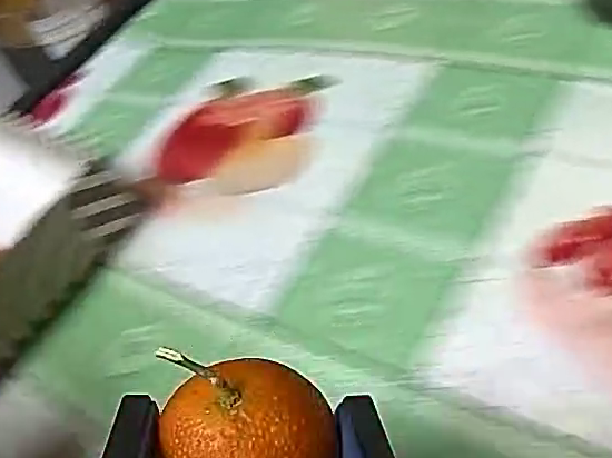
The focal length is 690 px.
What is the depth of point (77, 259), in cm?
26.8
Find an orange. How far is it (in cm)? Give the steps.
Location: (249, 439)
Opposite edges: (157, 442), (336, 447)
Size in pixels = sqrt((336 - 157)^2 + (447 - 442)^2) = 179 px
Real size ≈ 2.9 cm
Depth = focal length * real size / size in pixels = 690 * 2.9 / 179 = 11.2 cm
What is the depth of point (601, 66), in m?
0.235
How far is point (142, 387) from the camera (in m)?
0.227
